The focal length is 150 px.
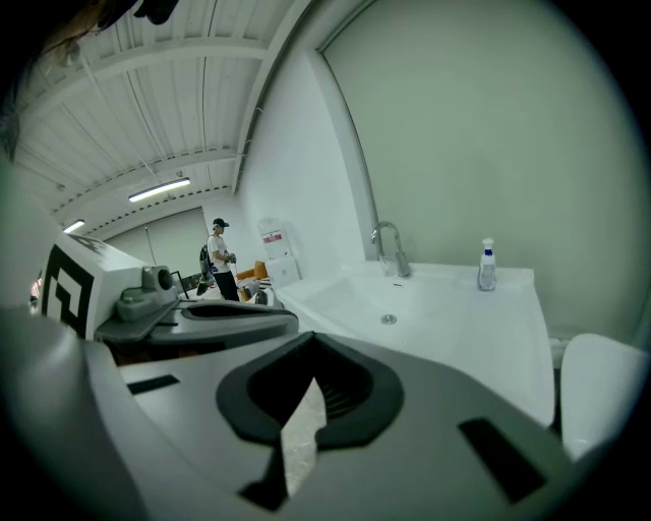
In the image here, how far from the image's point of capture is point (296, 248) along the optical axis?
5.226 feet

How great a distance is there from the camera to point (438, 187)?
0.57 metres

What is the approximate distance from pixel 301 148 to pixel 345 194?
1.932 feet

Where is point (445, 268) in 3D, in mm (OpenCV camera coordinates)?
(508, 33, 526)

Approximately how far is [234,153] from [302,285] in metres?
2.77

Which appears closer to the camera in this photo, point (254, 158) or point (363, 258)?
point (363, 258)

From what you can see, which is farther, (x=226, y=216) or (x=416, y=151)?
(x=226, y=216)

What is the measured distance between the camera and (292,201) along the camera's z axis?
4.524 feet

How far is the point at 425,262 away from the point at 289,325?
2.827ft

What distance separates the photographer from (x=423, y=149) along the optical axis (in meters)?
0.55

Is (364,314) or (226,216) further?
(226,216)

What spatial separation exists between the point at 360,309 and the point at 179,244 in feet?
14.92

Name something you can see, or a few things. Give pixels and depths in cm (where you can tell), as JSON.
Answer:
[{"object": "drain", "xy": [388, 321], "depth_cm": 57.0}, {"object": "person", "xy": [219, 261]}, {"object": "ceiling light", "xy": [159, 190]}, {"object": "faucet", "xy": [403, 266], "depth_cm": 62.0}, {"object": "white sink", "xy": [448, 321]}, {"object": "little soap bottle", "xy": [487, 265]}]

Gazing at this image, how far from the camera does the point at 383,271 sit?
0.70 metres

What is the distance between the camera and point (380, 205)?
85.1 centimetres

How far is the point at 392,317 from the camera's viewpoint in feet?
1.89

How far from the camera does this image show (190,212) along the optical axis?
3174 millimetres

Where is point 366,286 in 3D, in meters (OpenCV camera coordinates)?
(0.230, 0.132, 0.740)
